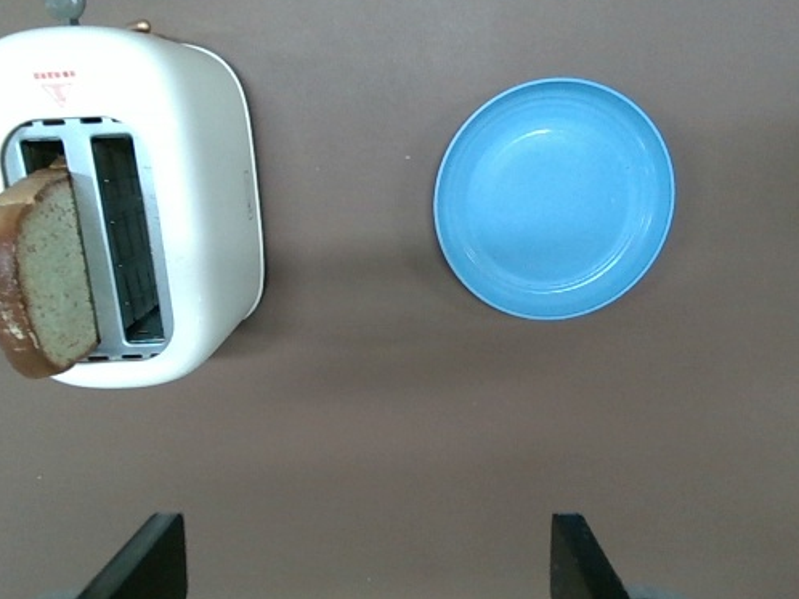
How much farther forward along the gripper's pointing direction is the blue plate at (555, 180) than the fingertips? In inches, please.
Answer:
15 in.
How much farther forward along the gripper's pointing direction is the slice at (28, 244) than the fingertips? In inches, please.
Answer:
6 in.
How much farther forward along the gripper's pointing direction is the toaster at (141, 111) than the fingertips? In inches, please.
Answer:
8 in.
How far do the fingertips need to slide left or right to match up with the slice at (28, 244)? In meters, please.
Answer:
Looks like 0.19 m to the left.
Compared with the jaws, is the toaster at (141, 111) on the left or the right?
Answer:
Left, no doubt.
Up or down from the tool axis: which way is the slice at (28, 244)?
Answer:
In the tool frame, pointing straight at the slice at (28, 244) requires the gripper to move up.
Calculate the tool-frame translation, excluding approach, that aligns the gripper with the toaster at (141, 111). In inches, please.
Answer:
Move the gripper 6 in to the left and 6 in up.
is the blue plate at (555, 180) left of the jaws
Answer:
no
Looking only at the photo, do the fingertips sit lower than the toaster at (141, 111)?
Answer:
Yes.
